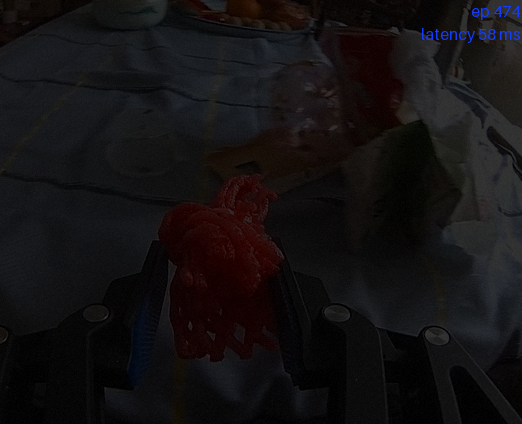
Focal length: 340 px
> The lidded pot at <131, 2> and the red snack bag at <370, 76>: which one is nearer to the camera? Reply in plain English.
The red snack bag, it seems.
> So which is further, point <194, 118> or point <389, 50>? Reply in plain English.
Point <194, 118> is farther.
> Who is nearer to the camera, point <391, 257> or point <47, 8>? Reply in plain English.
Point <391, 257> is closest.
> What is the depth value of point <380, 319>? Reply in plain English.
The depth is 165 mm.
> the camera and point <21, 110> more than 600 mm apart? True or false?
False
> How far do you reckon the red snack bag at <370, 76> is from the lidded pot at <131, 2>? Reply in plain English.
They're about 438 mm apart.
